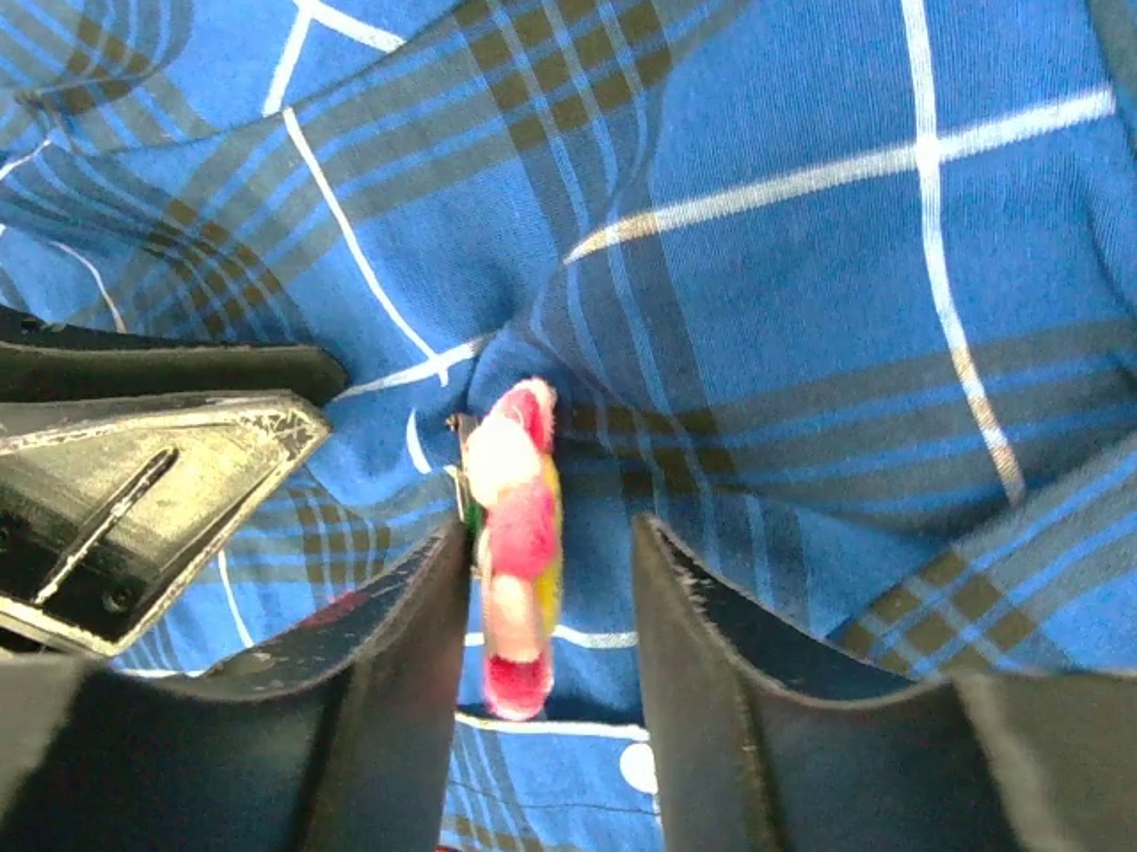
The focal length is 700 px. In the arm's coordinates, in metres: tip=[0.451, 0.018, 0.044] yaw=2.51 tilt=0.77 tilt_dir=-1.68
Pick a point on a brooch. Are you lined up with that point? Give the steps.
Brooch: at (512, 531)
Where the gripper would land if lowered straight down: (551, 526)
Error right in the image ≈ 0.001 m
Error up in the image ≈ 0.004 m
Image right, in the arm's axes = (cos(yaw), sin(yaw)) = (cos(2.51), sin(2.51)) = (-0.807, 0.590)
Image up, in the arm's axes = (-sin(yaw), cos(yaw)) = (-0.590, -0.807)
Move = error right × image right + error up × image up = 0.001 × (-0.807, 0.590) + 0.004 × (-0.590, -0.807) = (-0.003, -0.003) m
New position = tip + move = (0.451, 0.018) + (-0.003, -0.003) = (0.448, 0.015) m
Distance to move = √((-0.003)² + (-0.003)²) = 0.004 m
Lined up (within 0.02 m)? 0.004 < 0.02, so yes
